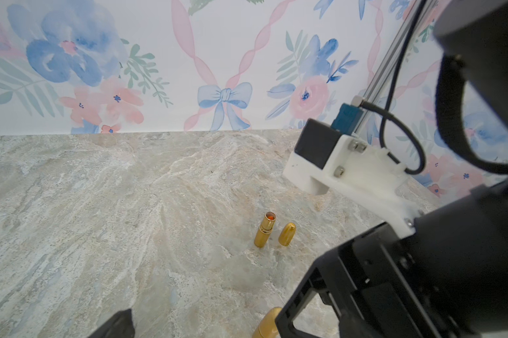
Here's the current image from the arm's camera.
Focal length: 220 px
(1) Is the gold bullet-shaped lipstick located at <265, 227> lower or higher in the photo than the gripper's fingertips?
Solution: The gold bullet-shaped lipstick located at <265, 227> is higher in the photo.
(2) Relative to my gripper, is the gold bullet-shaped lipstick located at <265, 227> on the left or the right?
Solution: Pretty sure it's right.
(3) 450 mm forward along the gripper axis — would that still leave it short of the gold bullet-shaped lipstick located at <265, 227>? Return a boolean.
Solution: false
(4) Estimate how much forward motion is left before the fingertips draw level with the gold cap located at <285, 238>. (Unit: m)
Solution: 0.219 m more.
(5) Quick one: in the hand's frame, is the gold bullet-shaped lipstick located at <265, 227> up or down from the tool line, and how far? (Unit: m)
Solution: Go 0.095 m down.
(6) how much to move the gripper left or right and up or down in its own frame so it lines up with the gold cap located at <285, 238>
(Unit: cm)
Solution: Move the gripper 7.7 cm right and 12.8 cm down.
